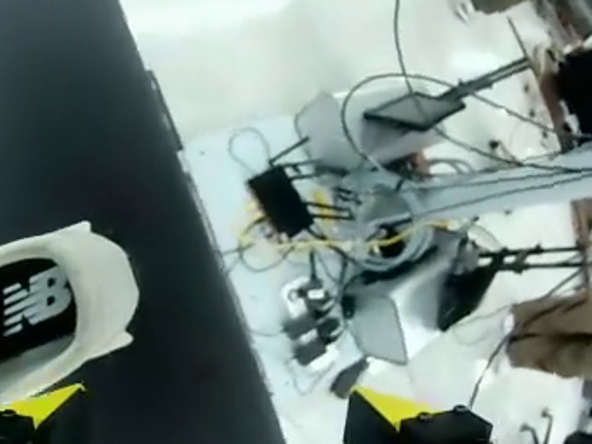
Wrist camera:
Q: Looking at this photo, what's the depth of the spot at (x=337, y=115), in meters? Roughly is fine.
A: 0.90 meters
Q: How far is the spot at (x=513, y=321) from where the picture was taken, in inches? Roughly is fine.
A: 72 inches
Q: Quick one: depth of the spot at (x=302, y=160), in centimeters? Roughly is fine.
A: 106 centimeters
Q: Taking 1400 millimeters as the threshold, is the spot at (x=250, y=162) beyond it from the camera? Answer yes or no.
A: no
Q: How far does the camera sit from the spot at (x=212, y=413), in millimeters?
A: 253 millimeters
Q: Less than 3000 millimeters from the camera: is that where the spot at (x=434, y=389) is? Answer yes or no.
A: yes
